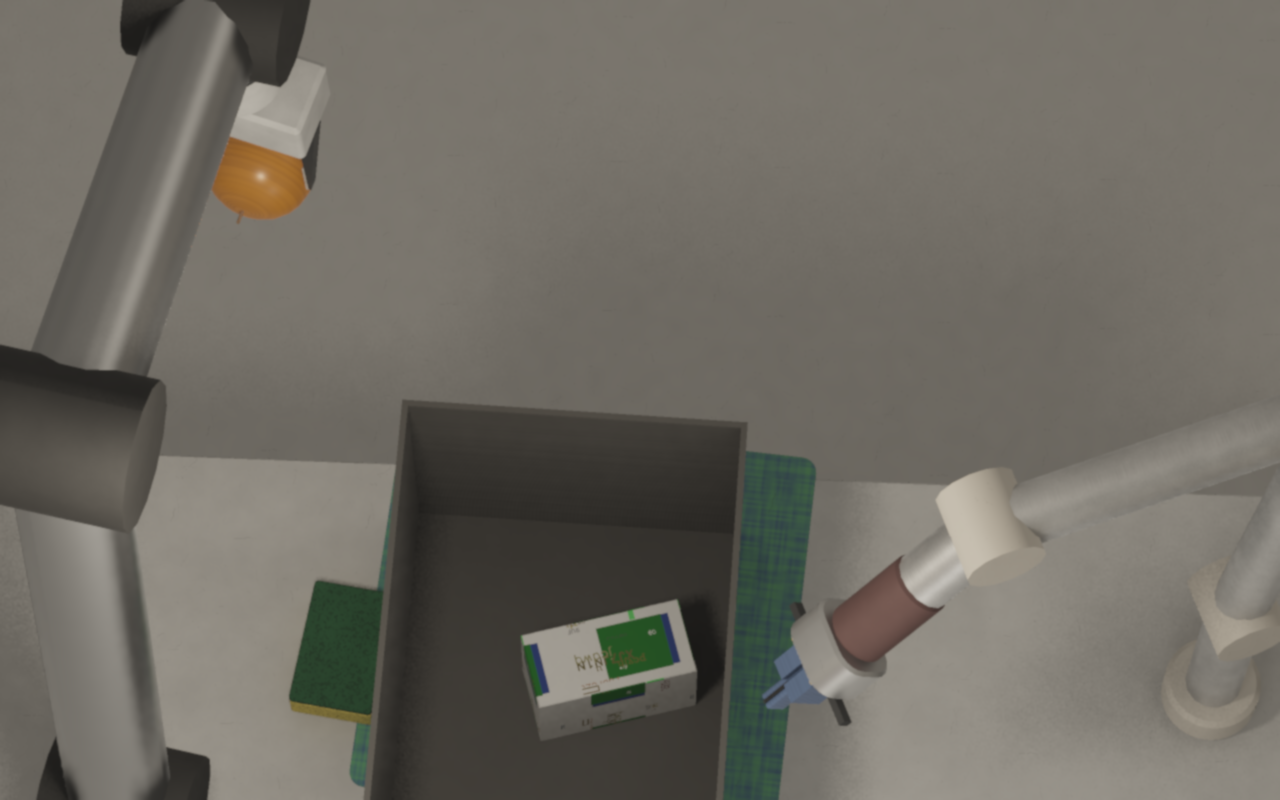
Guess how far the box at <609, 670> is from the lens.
The box at <609, 670> sits about 12.2 ft away.
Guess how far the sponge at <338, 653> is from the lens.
The sponge at <338, 653> sits about 12.4 ft away.
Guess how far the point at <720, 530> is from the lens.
The point at <720, 530> sits about 12.6 ft away.
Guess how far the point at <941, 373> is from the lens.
The point at <941, 373> sits about 15.2 ft away.
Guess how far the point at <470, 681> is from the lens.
The point at <470, 681> sits about 12.4 ft away.
